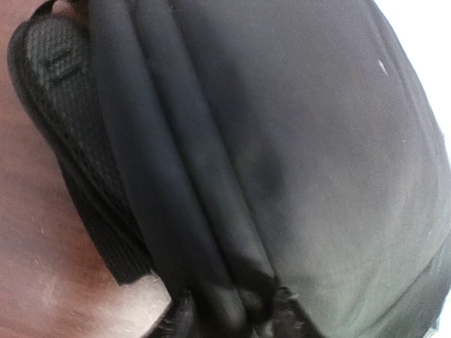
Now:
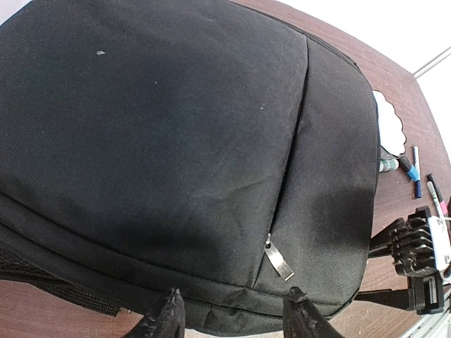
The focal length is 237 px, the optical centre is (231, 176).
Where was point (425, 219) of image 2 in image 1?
moved
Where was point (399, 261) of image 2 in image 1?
moved
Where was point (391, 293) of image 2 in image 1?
moved
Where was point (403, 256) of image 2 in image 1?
moved
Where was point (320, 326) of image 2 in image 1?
on the gripper
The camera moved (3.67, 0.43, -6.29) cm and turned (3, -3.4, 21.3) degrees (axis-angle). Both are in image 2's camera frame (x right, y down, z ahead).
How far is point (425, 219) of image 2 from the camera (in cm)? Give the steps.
Match in image 1: it moved, so can't triangulate
Depth by eye ≈ 11.4 cm
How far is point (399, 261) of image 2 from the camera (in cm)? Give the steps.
Match in image 1: it moved, so can't triangulate
Depth by eye ≈ 11.5 cm
